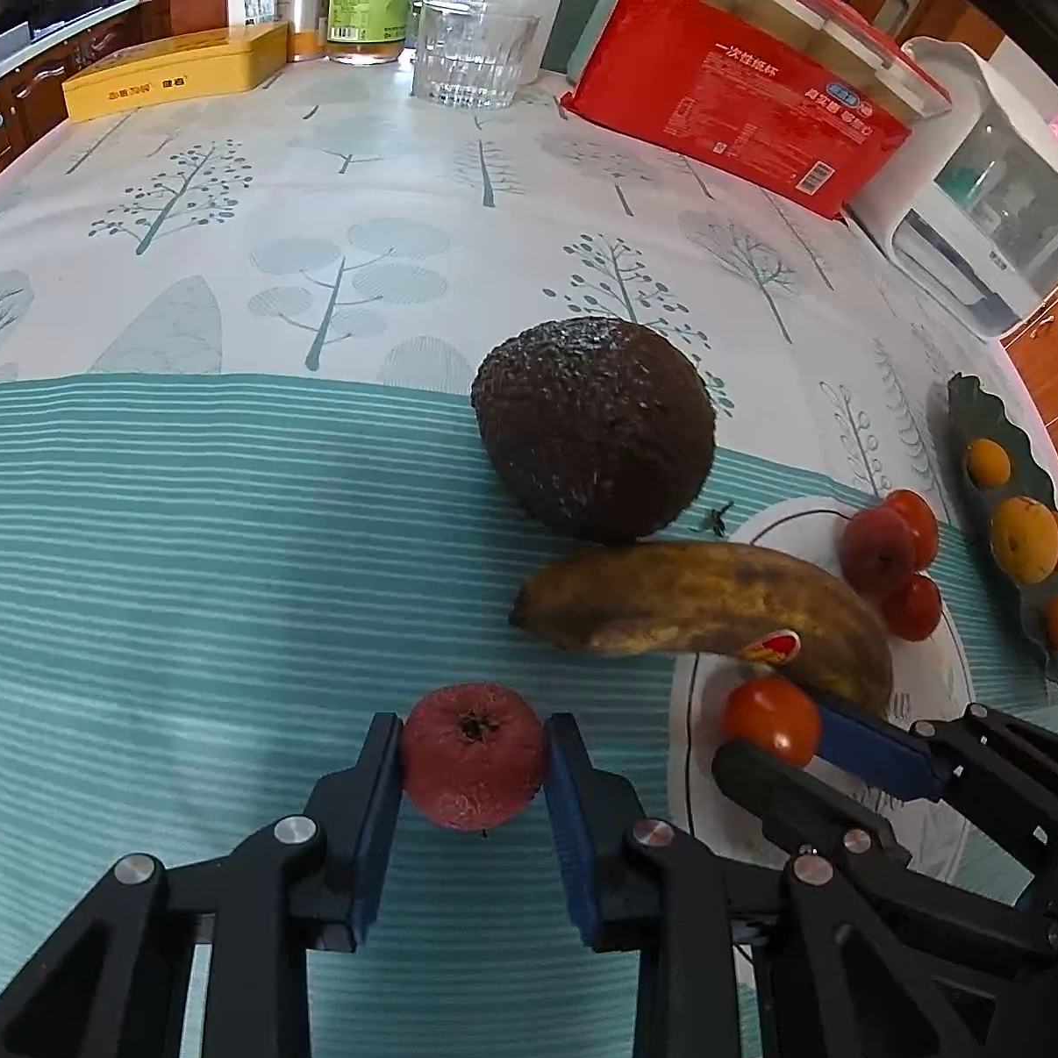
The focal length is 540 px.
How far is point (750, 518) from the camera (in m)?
0.18
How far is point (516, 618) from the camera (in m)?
0.14
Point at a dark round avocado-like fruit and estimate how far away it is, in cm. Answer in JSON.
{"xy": [596, 421], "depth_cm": 11.3}
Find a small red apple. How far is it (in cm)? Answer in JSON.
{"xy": [469, 742], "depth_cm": 10.4}
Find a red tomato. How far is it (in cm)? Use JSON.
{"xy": [772, 714], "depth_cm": 12.9}
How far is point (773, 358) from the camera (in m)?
0.22
